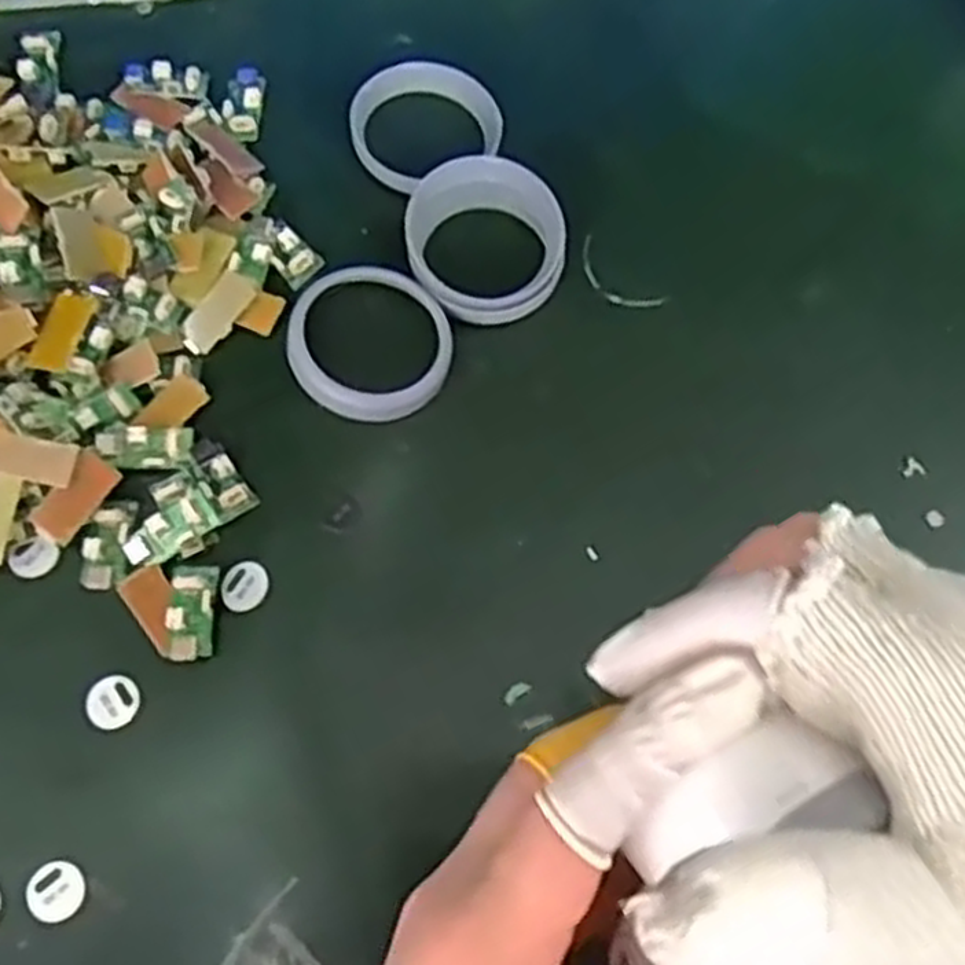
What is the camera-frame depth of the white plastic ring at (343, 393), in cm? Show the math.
Edge pixels: (285, 344), (454, 344)
Physical size across the line of sight ≈ 6.1 cm
Size in pixels = 454 − 285 = 169 px
Focal length ≈ 1020 px
Distance from the camera = focal length × physical size ÷ size in pixels = 1020 × 6.1 ÷ 169 = 36.8 cm
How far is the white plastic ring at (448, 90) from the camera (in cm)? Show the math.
Edge pixels: (354, 152), (488, 91)
Physical size across the line of sight ≈ 5.9 cm
Size in pixels = √((488 − 354)² + (152 − 91)²) = 147 px
Distance from the camera = focal length × physical size ÷ size in pixels = 1020 × 5.9 ÷ 147 = 40.9 cm
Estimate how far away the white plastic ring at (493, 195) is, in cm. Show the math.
Edge pixels: (485, 154), (485, 326)
Physical size across the line of sight ≈ 6.5 cm
Size in pixels = 326 − 154 = 172 px
Distance from the camera = focal length × physical size ÷ size in pixels = 1020 × 6.5 ÷ 172 = 38.5 cm
